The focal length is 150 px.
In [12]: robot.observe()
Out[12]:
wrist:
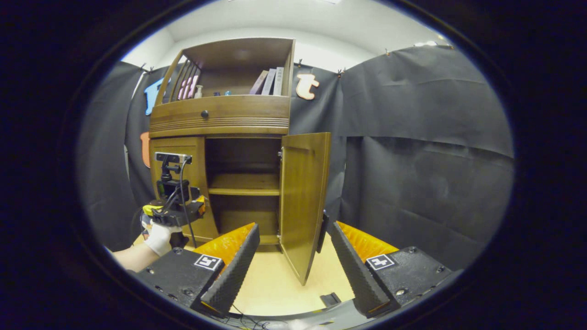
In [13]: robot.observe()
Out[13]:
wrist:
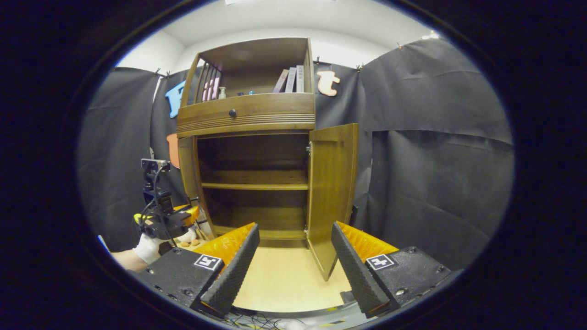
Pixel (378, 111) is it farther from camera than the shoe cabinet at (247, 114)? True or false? True
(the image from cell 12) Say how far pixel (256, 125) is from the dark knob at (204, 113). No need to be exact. About 7 in
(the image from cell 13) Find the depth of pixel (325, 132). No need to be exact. About 14 in
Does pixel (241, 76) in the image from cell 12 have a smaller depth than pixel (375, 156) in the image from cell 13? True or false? True
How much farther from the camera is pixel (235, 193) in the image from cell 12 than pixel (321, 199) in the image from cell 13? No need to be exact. 3 in
